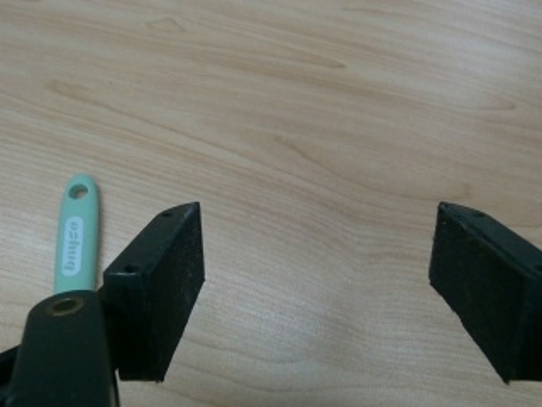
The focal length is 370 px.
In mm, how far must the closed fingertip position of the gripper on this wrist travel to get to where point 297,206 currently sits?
56

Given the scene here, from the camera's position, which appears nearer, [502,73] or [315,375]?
[315,375]

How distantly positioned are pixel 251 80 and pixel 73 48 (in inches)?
3.76

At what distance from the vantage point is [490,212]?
0.172 m

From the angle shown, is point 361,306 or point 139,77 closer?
point 361,306

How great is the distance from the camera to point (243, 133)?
183 millimetres

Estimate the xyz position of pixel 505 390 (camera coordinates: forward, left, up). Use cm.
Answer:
(14.0, -9.3, -7.4)

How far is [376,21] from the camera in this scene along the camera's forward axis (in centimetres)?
22.0

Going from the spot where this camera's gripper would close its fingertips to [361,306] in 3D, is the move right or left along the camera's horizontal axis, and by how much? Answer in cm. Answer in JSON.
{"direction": "right", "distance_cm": 2.4}

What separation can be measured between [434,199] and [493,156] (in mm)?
45

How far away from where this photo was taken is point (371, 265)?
15.8 cm

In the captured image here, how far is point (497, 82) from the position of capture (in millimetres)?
206

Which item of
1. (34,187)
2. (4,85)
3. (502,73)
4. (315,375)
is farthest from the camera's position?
(502,73)

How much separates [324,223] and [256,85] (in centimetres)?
8.3

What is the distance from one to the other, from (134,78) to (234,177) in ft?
0.253

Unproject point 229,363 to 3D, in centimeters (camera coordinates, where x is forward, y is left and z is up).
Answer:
(14.0, 1.6, -6.1)

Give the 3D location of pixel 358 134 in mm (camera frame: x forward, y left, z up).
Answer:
(186, -45, 35)

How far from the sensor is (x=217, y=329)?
14.5cm

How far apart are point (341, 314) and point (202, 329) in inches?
2.20

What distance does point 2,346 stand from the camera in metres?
0.139

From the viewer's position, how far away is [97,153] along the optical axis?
0.174 metres

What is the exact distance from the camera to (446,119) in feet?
0.633

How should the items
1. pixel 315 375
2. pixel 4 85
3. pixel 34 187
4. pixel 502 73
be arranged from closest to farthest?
pixel 315 375, pixel 34 187, pixel 4 85, pixel 502 73

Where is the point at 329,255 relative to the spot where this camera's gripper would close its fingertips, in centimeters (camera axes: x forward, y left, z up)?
(4.8, -1.2, -1.6)

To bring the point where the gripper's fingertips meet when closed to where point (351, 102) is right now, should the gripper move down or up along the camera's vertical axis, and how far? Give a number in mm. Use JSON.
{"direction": "up", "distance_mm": 60}

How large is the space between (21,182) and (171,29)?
11.1 cm

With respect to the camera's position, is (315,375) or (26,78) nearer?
(315,375)
